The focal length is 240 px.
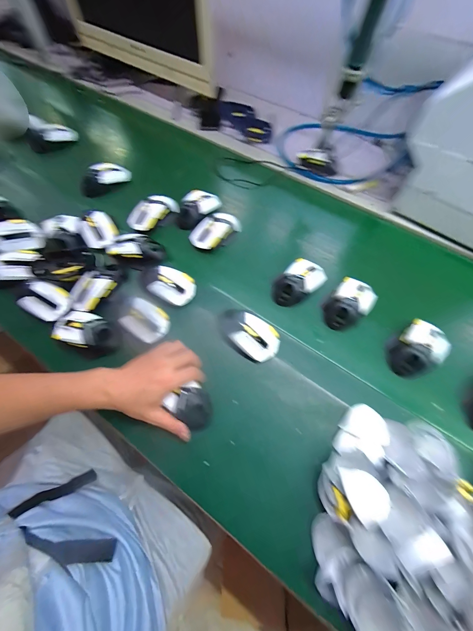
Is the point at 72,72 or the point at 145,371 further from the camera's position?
the point at 72,72

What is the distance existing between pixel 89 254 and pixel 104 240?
0.044 meters

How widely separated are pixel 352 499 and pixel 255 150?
811mm

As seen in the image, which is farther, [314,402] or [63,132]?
[63,132]

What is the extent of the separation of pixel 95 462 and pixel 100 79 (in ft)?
4.249

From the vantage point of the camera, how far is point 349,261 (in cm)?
76.1

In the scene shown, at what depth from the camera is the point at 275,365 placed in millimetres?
429

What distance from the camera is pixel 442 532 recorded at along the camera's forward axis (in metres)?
0.301

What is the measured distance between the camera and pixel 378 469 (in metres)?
0.346

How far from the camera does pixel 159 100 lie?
0.900 meters

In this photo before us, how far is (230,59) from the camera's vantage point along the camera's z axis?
2.820ft

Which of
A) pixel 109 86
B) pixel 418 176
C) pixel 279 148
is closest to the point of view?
pixel 418 176

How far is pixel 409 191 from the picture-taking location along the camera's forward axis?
52.1 centimetres

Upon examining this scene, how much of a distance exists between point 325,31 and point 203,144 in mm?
666

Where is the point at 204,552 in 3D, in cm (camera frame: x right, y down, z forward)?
(-6.0, 44.4, 45.6)

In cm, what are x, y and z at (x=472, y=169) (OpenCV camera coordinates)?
(42.6, -26.3, 43.9)

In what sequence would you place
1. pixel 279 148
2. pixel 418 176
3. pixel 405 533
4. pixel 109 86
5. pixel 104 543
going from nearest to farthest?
pixel 405 533 → pixel 104 543 → pixel 418 176 → pixel 279 148 → pixel 109 86

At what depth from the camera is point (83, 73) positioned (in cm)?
96.9

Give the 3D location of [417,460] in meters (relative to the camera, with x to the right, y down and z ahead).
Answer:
(0.261, 0.209, 0.352)

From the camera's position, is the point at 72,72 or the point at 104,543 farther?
the point at 72,72

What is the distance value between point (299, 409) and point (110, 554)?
0.343 meters

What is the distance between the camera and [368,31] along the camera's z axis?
1.278 ft

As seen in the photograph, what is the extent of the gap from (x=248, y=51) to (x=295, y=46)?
0.187 meters
